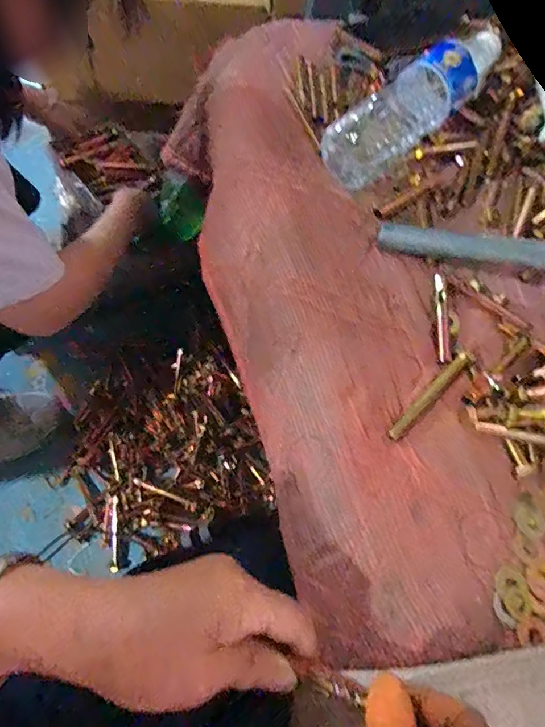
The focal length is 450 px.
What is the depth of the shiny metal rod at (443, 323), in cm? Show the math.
Edges: (437, 273), (444, 363)
True size ≈ 8.0 cm
Size in the image = √((444 - 437)² + (363 - 273)²) = 90 px
Distance = focal length · true size / size in the image = 450 · 8.0 / 90 = 40.0 cm
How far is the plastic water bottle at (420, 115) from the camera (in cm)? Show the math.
Edges: (328, 172), (500, 38)
True size ≈ 21.7 cm
Size in the image = √((500 - 328)² + (172 - 38)²) = 218 px
Distance = focal length · true size / size in the image = 450 · 21.7 / 218 = 44.8 cm
